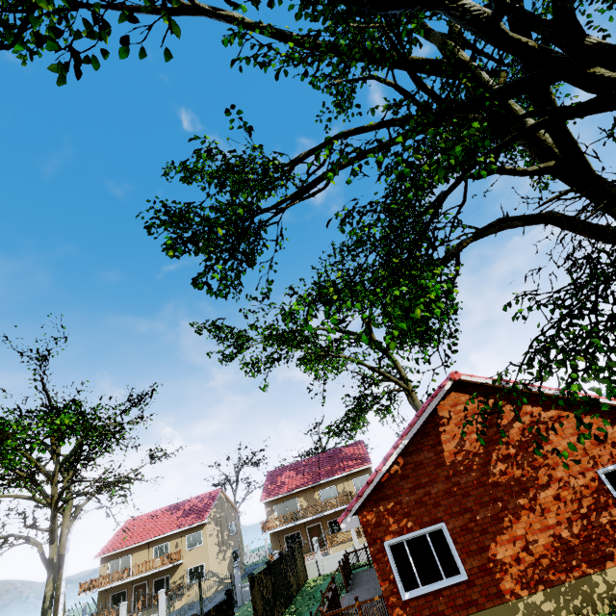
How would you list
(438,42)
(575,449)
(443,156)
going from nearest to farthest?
1. (443,156)
2. (575,449)
3. (438,42)

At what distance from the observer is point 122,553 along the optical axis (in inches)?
1403

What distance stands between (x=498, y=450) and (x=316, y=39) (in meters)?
14.1

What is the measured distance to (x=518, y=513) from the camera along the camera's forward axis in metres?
9.45

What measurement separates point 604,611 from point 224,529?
136 ft

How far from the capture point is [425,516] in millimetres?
9820

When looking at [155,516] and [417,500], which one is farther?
[155,516]

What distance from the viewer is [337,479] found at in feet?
116

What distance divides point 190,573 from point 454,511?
122ft

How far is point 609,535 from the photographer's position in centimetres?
885

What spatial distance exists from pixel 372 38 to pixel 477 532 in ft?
46.0

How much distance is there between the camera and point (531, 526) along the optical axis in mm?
9250

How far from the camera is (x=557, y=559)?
8.80m

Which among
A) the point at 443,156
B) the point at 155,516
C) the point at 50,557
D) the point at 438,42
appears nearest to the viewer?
the point at 443,156

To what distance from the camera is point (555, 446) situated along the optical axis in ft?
33.2

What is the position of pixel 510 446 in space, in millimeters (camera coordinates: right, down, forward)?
(6799, 4635, 10336)

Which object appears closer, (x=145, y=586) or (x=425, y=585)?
(x=425, y=585)

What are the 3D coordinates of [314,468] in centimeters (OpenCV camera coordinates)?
(78, 1987, 3819)

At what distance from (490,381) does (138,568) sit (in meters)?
40.4

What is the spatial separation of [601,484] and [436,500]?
16.1 ft

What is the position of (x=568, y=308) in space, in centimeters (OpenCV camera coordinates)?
(405, 1, 479)

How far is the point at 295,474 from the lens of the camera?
38.5m

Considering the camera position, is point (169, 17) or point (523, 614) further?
point (523, 614)
